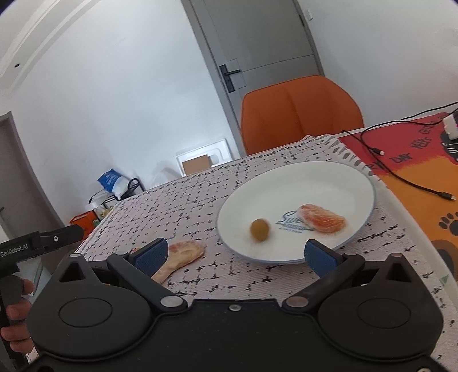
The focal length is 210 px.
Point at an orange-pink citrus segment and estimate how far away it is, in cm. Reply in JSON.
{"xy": [322, 222], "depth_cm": 22.9}
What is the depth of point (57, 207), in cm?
203.9
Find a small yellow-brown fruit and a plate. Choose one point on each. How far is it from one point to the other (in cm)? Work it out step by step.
Small yellow-brown fruit: at (260, 229), depth ≈ 25.8 cm
Plate: at (358, 183), depth ≈ 24.8 cm
Difference across the image ≈ 14.2 cm
Depth difference = 25.8 - 24.8 = 1.0 cm
Distance = √(difference across the image² + depth difference²) = √(14.2² + 1.0²) = 14.2 cm
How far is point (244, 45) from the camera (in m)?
1.398
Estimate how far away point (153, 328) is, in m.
0.044
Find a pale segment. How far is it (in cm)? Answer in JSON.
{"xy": [185, 255], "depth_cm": 27.9}
